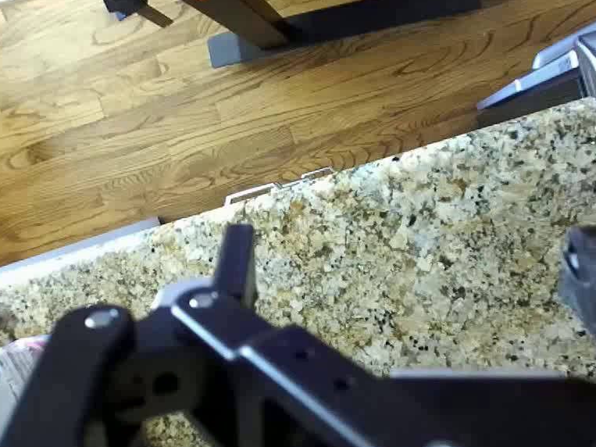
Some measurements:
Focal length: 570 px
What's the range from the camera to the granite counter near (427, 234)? 59.1 centimetres
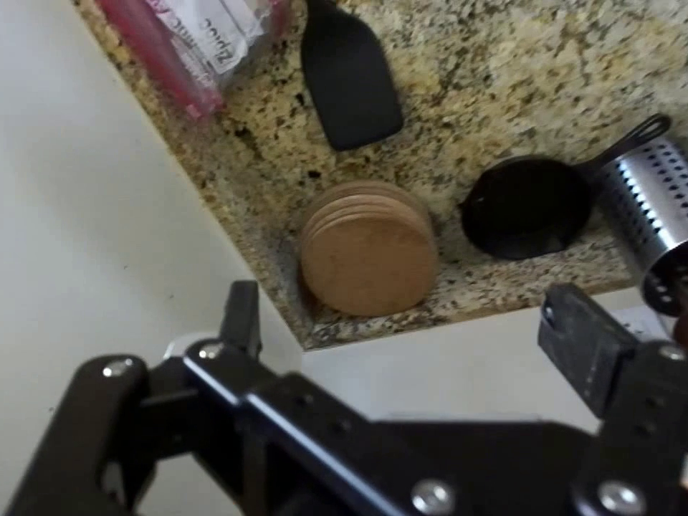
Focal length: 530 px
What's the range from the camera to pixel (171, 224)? 53.4 centimetres
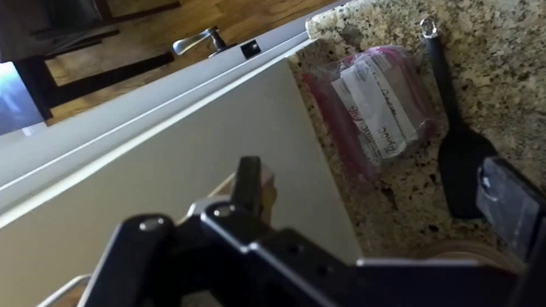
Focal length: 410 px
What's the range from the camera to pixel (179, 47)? 78.3 centimetres
